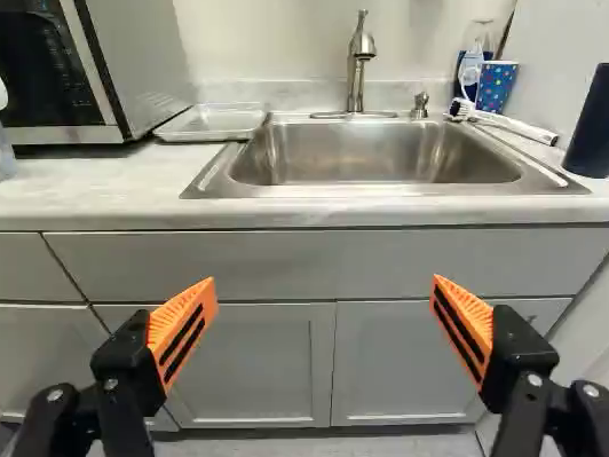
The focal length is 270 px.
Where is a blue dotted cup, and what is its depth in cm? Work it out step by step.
Pixel: (497, 73)
Edge pixels: (480, 82), (511, 88)
Span in the image = √((511 - 480)² + (88 - 82)²) = 32 px
Physical span ≈ 8.1 cm
Distance from the camera = focal length × physical span / span in the image = 270 × 8.1 / 32 = 68.3 cm
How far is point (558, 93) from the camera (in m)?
0.58
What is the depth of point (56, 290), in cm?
47.1
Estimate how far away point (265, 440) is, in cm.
84.7
